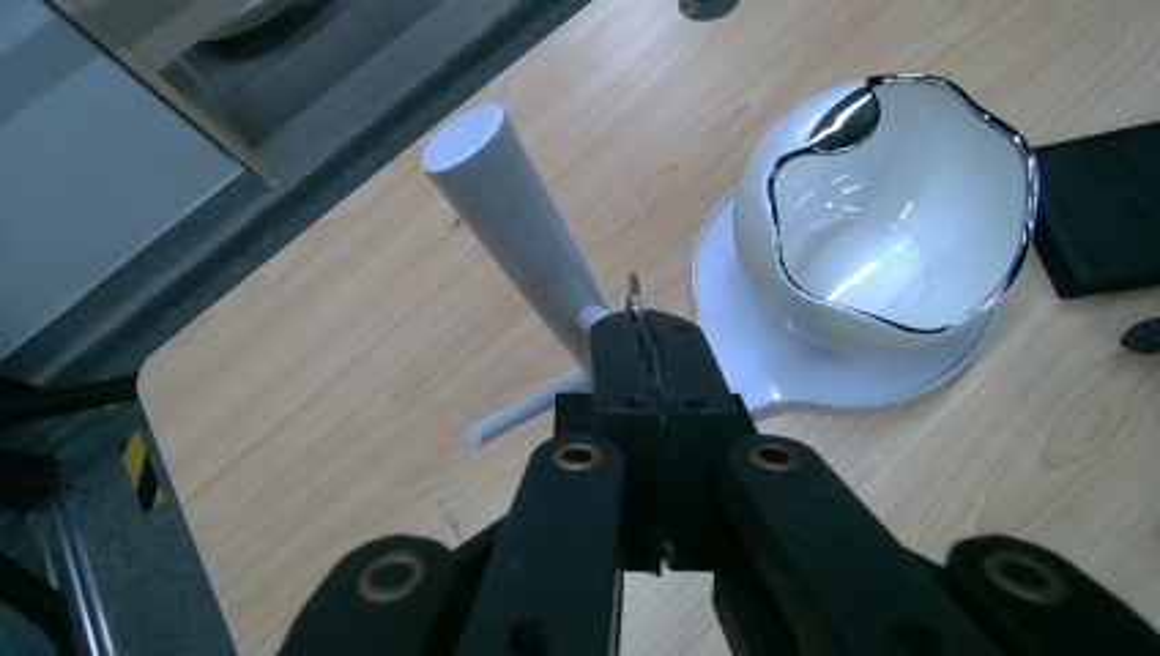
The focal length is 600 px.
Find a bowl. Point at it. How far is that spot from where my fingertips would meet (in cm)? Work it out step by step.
Where the fingertips would meet: at (631, 367), depth ≈ 11.4 cm
Bowl: at (887, 189), depth ≈ 33.0 cm
Ahead = object depth - fingertip depth = 33.0 - 11.4 = 21.6 cm
Right of the fingertips ≈ 16.2 cm
Down from the fingertips ≈ -8.5 cm
Straight-line distance = sqrt(ahead^2 + right^2 + down^2) = sqrt(21.6^2 + 16.2^2 + (-8.5)^2) = 28.3 cm
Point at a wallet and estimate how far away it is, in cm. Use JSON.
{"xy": [1098, 228], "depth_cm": 31.5}
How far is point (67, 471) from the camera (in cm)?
122.7
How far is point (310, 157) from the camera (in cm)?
139.3
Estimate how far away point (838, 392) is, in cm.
31.7
